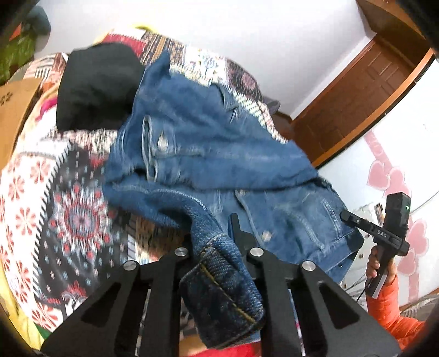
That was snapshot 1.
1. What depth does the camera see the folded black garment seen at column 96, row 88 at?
18.7 centimeters.
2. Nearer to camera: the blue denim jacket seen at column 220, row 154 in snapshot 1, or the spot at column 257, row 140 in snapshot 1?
The blue denim jacket seen at column 220, row 154 in snapshot 1.
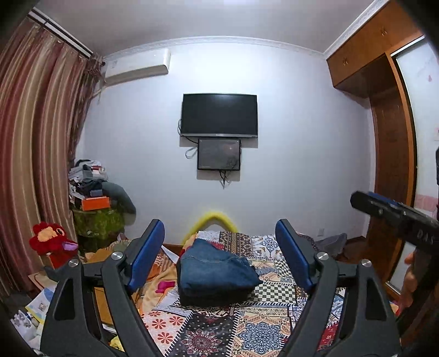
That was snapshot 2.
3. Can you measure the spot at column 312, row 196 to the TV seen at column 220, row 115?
129.4 centimeters.
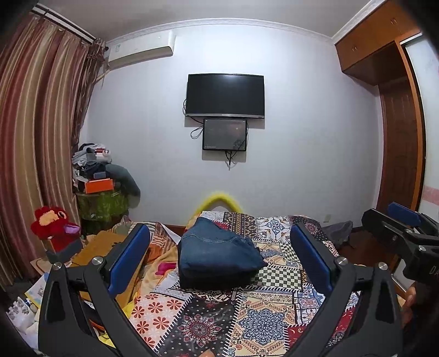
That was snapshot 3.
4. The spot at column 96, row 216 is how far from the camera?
122.6 centimeters.
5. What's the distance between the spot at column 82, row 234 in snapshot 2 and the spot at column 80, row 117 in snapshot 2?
132.2 centimeters.
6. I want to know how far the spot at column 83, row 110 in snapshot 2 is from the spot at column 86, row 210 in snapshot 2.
123.5 centimeters.
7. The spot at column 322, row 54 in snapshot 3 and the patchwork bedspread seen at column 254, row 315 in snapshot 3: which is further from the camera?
The spot at column 322, row 54 in snapshot 3.
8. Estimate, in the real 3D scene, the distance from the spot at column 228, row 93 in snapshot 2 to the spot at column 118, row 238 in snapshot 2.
186.7 centimeters.
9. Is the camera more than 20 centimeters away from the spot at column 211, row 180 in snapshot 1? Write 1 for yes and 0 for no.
1
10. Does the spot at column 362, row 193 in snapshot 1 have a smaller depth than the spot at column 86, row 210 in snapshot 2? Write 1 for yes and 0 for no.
1
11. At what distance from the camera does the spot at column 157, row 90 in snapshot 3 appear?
148.8 centimeters.
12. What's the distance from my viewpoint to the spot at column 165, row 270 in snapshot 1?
6.7 centimeters.
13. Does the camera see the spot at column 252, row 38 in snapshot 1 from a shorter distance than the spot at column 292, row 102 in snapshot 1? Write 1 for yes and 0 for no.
1
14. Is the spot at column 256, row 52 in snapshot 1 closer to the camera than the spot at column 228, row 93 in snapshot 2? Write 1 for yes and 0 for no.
1
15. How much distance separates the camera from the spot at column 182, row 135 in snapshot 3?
155.9 centimeters.
